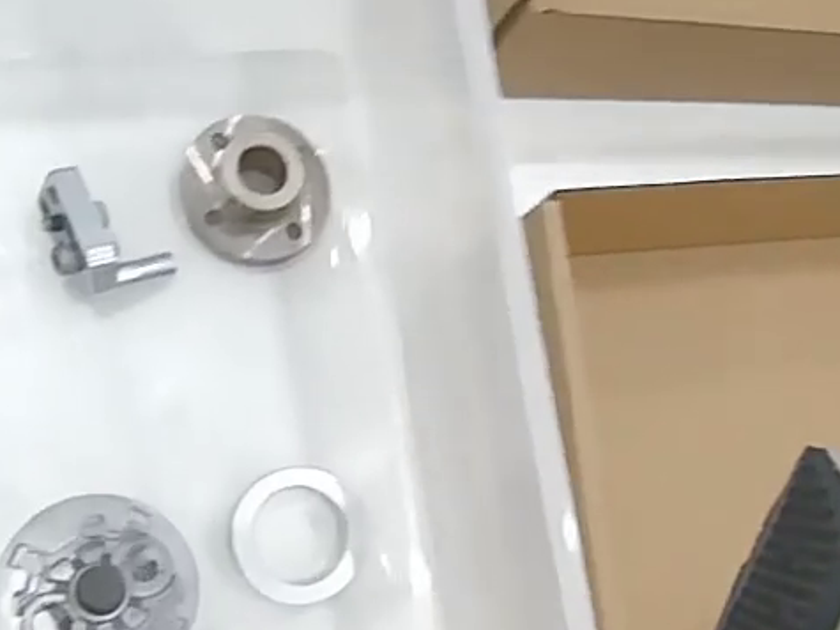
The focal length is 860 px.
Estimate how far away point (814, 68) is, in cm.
36.2
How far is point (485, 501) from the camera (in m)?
0.29
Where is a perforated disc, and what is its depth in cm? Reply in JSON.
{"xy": [99, 591], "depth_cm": 24.9}
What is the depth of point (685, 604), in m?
0.35
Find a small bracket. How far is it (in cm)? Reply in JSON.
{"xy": [91, 239], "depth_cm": 28.7}
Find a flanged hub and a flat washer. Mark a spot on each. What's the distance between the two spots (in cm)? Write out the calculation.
Flanged hub: at (246, 192), depth ≈ 30.1 cm
Flat washer: at (296, 535), depth ≈ 31.8 cm
Difference across the image ≈ 12.5 cm
Depth difference = 31.8 - 30.1 = 1.7 cm
Straight-line distance = √(difference across the image² + depth difference²) = √(12.5² + 1.7²) = 12.6 cm
